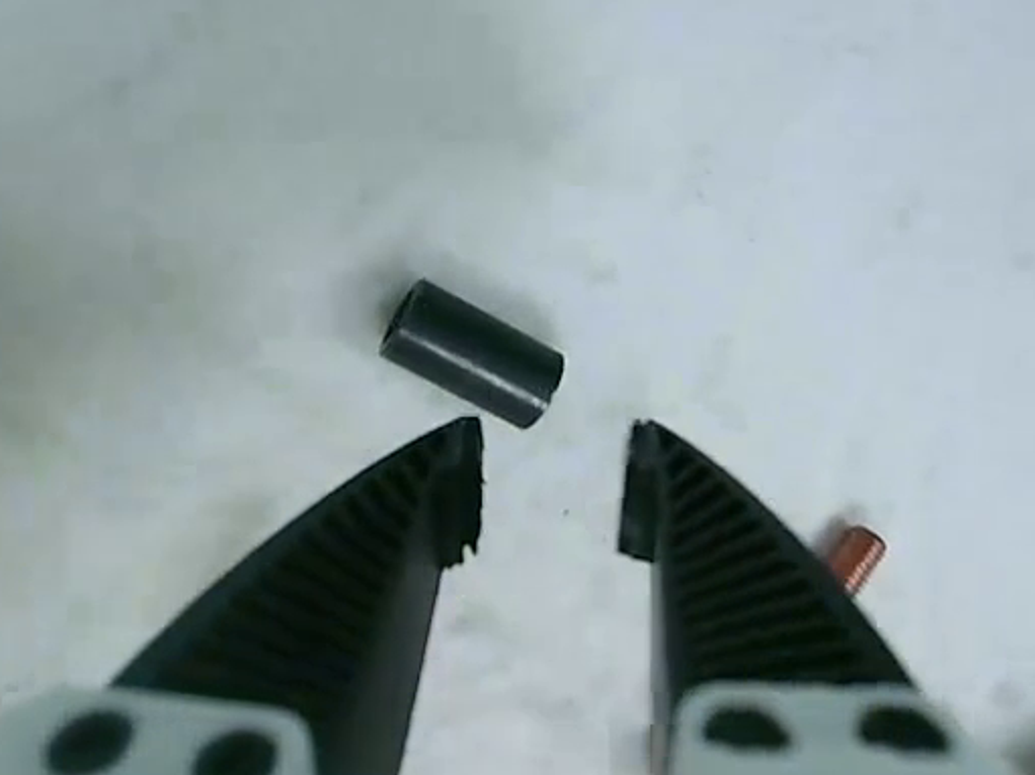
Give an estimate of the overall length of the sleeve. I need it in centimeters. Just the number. 3.5
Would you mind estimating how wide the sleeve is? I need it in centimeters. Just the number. 1.7
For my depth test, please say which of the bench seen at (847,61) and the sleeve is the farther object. bench
